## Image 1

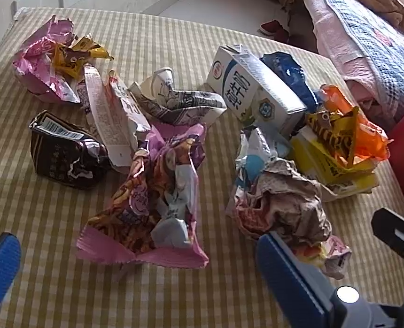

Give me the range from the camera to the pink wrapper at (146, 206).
Approximately 166mm.
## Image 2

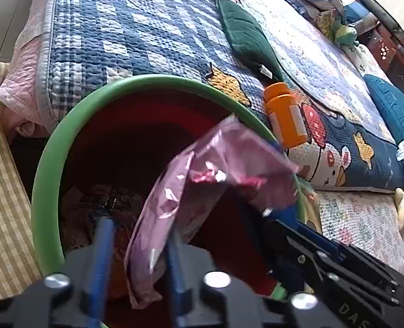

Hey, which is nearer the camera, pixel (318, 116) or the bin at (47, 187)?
The bin at (47, 187), by the look of it.
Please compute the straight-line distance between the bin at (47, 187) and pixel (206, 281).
Around 122mm.
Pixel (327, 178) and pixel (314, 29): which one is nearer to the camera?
Going with pixel (327, 178).
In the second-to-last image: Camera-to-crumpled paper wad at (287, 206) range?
I'd estimate 180mm.
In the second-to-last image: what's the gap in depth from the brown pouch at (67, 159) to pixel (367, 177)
Close to 76mm.
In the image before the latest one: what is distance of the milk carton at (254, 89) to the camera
Maybe 285mm.
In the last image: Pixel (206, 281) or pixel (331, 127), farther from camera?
Pixel (331, 127).
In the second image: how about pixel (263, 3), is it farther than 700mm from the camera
Yes
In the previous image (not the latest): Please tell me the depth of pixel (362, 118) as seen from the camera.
267mm.
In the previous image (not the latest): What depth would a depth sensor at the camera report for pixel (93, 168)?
The depth is 205mm.
